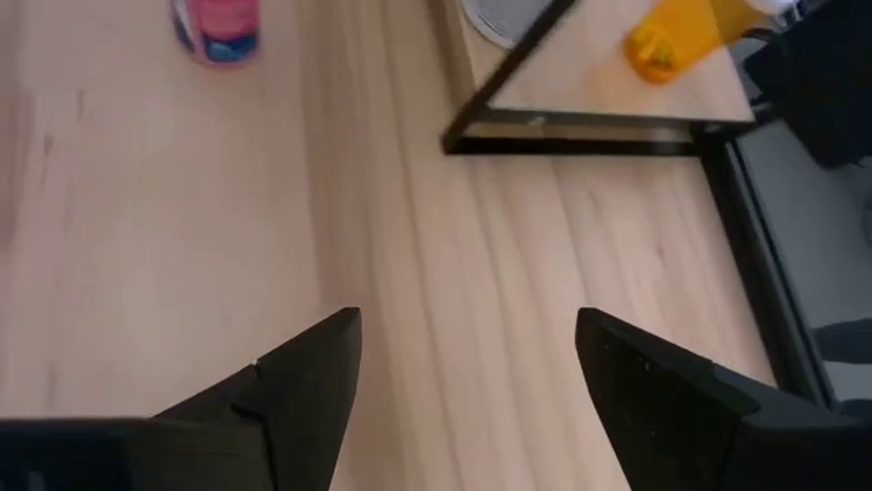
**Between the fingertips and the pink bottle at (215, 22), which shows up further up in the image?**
the pink bottle at (215, 22)

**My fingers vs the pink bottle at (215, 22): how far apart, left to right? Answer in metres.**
0.104 m left

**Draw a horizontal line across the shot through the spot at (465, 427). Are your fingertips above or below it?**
above

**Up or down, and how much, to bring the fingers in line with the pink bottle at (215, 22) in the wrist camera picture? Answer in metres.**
0.081 m up

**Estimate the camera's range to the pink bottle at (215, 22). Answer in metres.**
0.188 m

